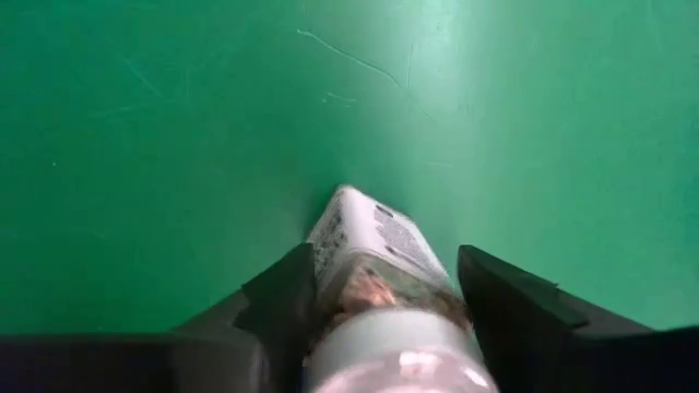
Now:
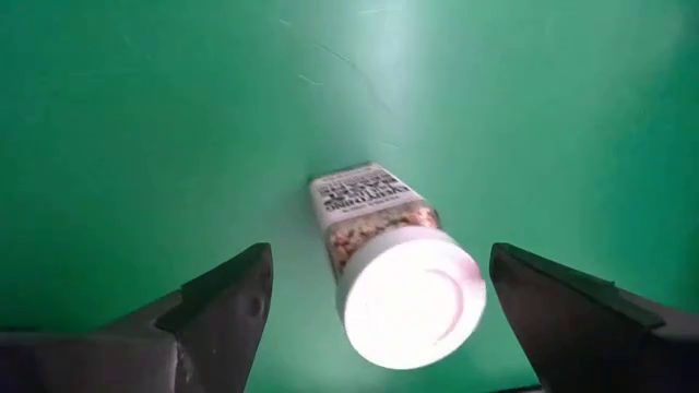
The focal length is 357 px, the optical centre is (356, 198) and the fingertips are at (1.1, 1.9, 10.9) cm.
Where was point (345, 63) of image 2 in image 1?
[380, 73]
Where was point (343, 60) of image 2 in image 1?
[378, 70]
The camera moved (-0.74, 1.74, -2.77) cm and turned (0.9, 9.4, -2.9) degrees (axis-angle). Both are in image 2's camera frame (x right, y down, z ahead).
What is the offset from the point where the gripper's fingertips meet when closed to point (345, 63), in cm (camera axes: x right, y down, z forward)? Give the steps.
Match in image 1: (380, 73)
Lens distortion: small
With the camera's turn undone = (380, 73) rotated by (-0.9, -9.4, 2.9) degrees = (327, 79)
Shift in x = 327 - 345 = -18 px
Pixels from centre = 327 - 356 = -29 px
Depth = (focal length × move right - pixels from centre × move ahead) / shift = (357 × (-0.74) - (-29) × (-2.77)) / (-18) = (-264.18 - 80.33) / (-18) = -344.51 / (-18) = 19.1 cm
Right of the camera = (x - centre x) × depth / focal length = (345 - 356) × 19.1 / 357 = -0.6 cm
Down from the camera = (y - centre y) × depth / focal length = (63 - 198) × 19.1 / 357 = -7.2 cm
Offset = (right, down, depth) - fingertips = (-0.6, -7.2, 19.1) - (1.1, 1.9, 10.9) = (-1.7, -9.1, 8.2) cm
Between the fingers? no
